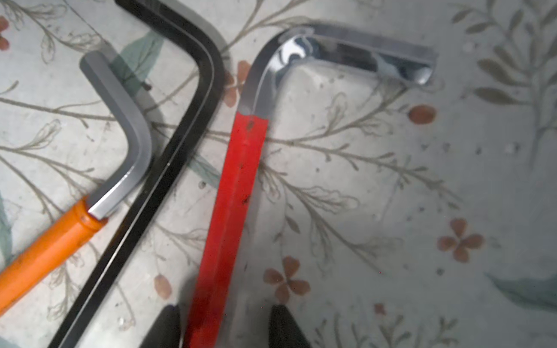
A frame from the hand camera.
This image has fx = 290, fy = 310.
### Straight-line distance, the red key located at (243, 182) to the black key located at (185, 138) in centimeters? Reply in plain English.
Roughly 2.3 centimetres in a straight line.

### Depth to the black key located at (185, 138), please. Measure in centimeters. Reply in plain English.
It's about 8.8 centimetres away.

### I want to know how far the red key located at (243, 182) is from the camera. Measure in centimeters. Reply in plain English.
Approximately 8.7 centimetres.

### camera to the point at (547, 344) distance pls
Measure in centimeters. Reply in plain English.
10.8 centimetres, roughly.

